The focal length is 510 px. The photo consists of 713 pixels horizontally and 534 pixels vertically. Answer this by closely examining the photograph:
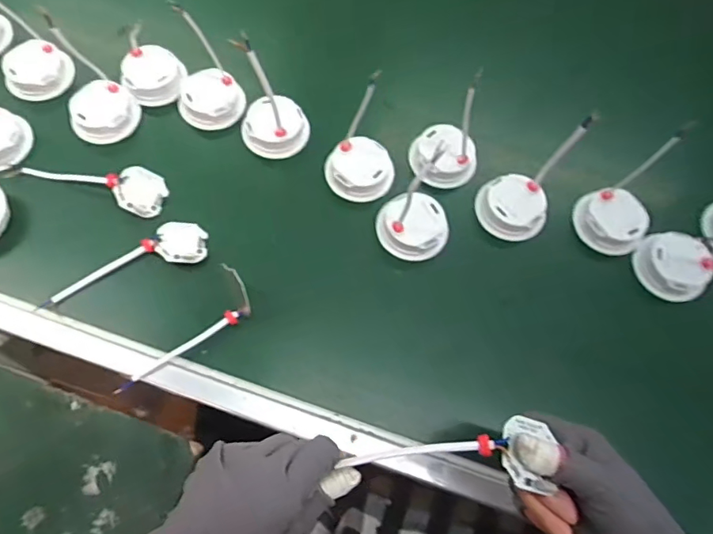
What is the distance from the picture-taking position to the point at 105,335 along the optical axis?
1.564ft

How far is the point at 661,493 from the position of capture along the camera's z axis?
2.533ft

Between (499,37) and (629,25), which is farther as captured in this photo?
(499,37)

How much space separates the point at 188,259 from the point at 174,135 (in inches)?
6.44

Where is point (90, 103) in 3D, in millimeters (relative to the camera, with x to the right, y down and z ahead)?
(-285, -175, 543)

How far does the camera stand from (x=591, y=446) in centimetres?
36.4

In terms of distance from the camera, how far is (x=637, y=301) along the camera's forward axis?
1.858 ft

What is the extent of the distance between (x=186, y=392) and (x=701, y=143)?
0.48 m

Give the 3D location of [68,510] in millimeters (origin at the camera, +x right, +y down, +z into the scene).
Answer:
(-254, 215, 439)

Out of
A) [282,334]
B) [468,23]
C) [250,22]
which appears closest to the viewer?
[282,334]

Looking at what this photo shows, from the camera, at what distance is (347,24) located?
45.11 inches

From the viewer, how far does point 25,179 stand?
0.52 meters

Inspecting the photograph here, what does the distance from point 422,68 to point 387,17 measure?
138 millimetres

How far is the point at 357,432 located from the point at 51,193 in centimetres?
39.4

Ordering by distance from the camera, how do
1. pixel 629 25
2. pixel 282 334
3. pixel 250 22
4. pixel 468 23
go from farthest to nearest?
1. pixel 250 22
2. pixel 468 23
3. pixel 282 334
4. pixel 629 25

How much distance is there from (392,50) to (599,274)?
69.9cm

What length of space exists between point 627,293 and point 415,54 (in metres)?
0.65

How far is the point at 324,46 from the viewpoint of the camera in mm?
1226

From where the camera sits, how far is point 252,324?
56.5 centimetres

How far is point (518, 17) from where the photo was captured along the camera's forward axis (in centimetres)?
71.8

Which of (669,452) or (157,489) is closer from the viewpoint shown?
(157,489)

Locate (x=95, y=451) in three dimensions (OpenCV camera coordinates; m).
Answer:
(-0.239, 0.169, 0.458)

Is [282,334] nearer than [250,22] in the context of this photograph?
Yes
